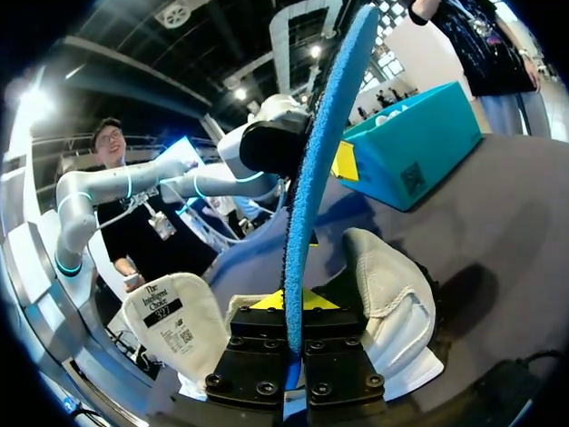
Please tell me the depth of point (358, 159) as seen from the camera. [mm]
About 319 mm.

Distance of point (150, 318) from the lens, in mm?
About 94 mm.

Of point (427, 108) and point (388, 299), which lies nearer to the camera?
Point (388, 299).

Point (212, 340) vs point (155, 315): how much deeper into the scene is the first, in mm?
About 23 mm.

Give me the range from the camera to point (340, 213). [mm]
About 433 mm.

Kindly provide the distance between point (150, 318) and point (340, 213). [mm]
About 414 mm.

